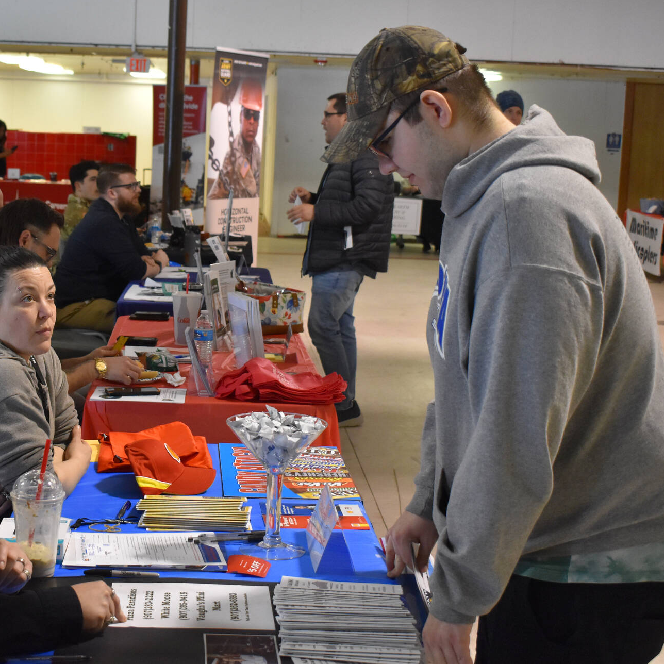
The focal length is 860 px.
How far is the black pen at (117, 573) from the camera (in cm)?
157.7
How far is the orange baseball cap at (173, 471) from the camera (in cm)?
205.1
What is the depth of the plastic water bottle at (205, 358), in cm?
307.0
